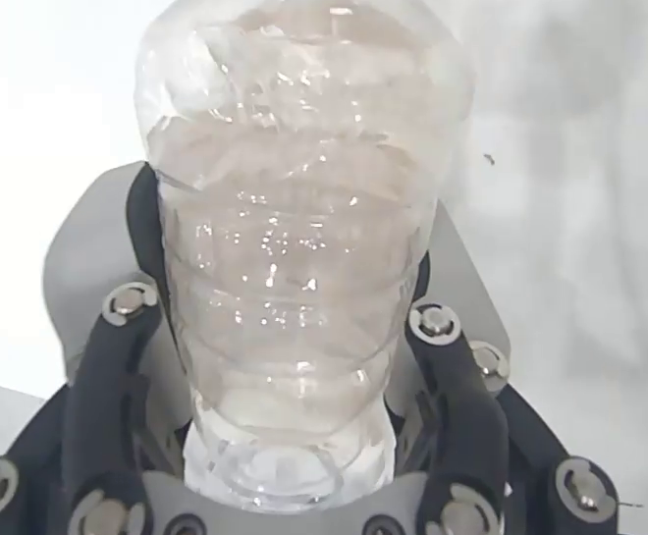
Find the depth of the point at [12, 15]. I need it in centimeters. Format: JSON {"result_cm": 13}
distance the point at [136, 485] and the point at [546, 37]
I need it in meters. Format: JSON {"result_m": 0.12}
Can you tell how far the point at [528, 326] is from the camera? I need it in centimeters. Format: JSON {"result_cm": 15}
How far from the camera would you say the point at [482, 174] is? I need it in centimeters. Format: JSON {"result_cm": 13}
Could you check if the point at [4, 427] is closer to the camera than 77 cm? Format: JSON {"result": false}
